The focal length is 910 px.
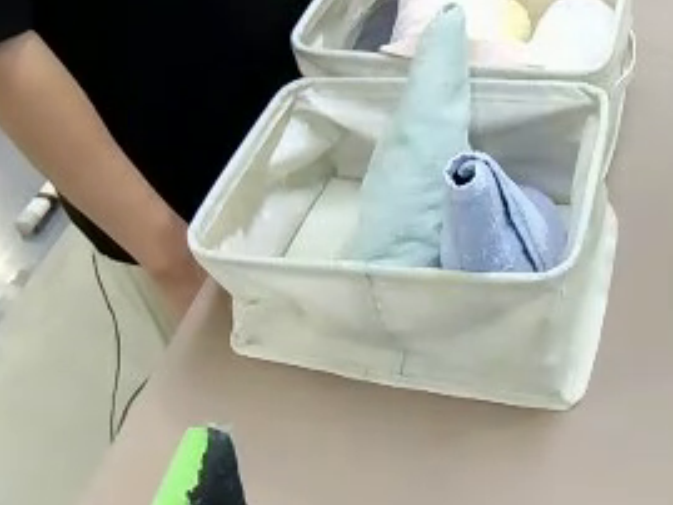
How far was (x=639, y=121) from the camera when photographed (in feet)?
2.72

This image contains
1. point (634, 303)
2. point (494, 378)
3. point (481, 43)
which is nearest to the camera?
point (494, 378)

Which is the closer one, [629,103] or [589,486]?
[589,486]

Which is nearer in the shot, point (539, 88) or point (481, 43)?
point (539, 88)

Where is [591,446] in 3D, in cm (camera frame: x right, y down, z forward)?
(17.4, 13.6, 60.1)

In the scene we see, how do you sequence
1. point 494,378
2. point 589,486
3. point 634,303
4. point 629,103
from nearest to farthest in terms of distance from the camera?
point 589,486 → point 494,378 → point 634,303 → point 629,103

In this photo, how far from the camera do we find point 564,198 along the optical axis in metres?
0.76

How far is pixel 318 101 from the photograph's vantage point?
76.4cm

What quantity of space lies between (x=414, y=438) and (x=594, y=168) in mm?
229

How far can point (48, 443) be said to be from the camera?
5.957 feet

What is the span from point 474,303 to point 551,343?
64mm

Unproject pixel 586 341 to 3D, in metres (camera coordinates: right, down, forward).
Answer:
(0.182, 0.067, 0.647)

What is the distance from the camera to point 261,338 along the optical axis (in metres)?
0.70

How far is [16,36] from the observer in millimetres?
664

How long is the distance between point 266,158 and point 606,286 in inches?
11.68

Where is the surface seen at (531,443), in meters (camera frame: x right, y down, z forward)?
(0.133, 0.135, 0.612)

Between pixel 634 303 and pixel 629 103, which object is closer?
pixel 634 303

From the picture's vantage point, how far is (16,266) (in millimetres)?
2232

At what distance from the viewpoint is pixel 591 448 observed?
60.1 centimetres

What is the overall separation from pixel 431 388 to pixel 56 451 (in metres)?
1.36

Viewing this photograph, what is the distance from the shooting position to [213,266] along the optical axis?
0.64 meters

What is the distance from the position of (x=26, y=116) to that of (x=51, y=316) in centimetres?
146.8

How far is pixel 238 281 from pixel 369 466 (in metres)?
0.16
